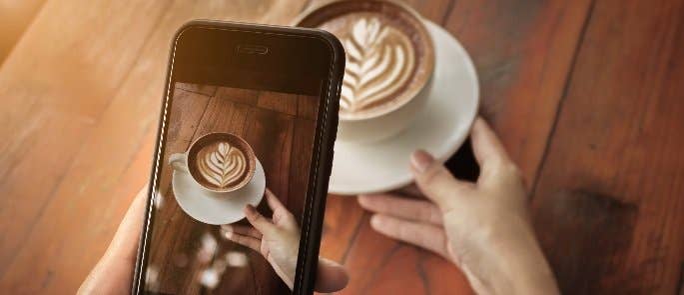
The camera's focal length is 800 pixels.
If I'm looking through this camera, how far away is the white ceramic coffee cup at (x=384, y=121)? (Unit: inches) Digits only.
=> 23.1
